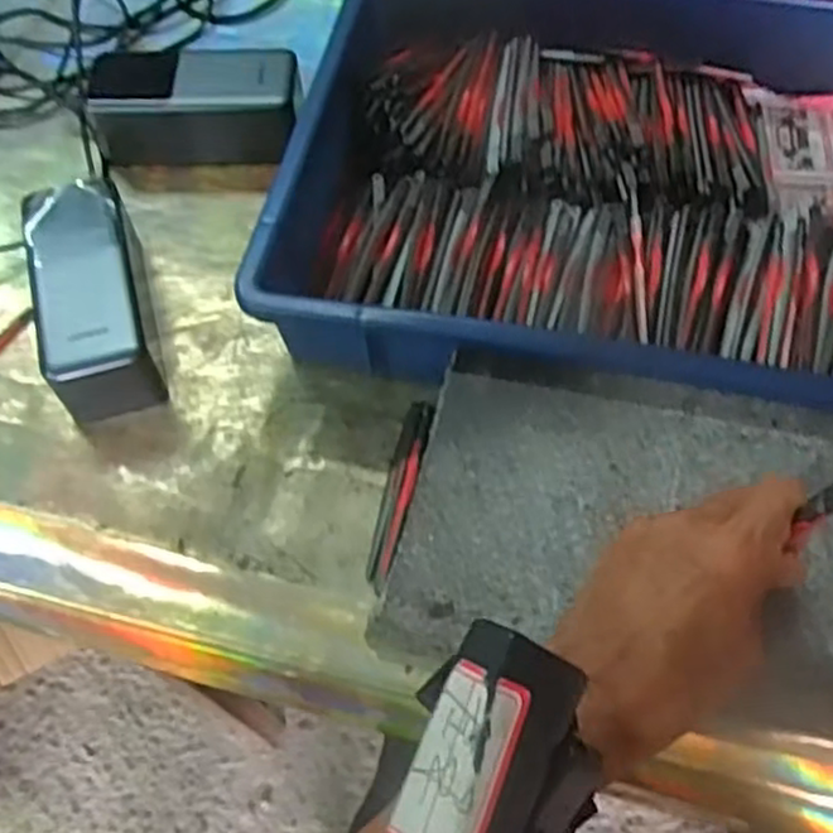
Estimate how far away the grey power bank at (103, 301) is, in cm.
48.7
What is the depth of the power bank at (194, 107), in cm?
55.5
